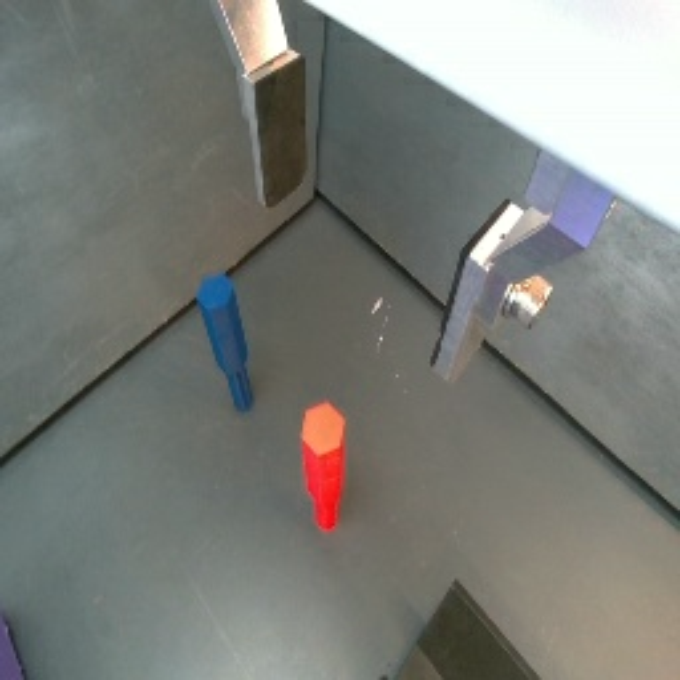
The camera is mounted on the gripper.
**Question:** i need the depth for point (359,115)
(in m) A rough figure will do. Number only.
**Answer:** 0.41

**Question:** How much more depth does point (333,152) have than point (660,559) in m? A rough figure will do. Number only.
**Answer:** 0.15

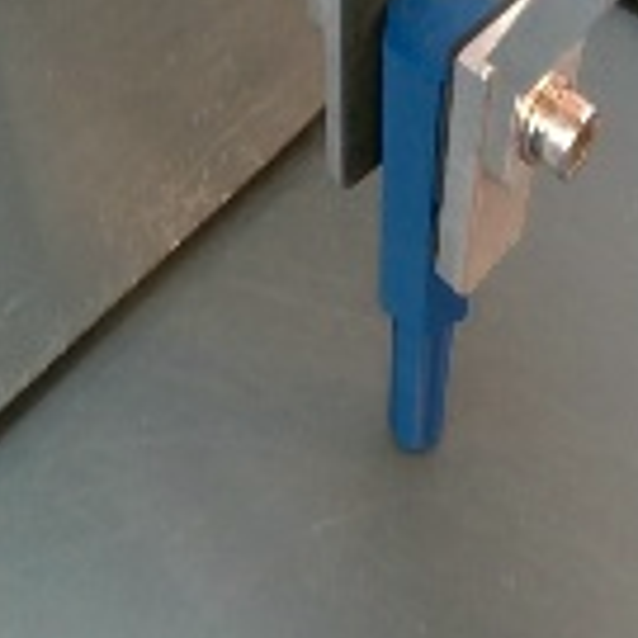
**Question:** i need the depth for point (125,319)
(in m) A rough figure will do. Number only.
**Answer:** 0.24

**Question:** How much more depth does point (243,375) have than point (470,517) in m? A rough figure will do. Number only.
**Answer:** 0.03

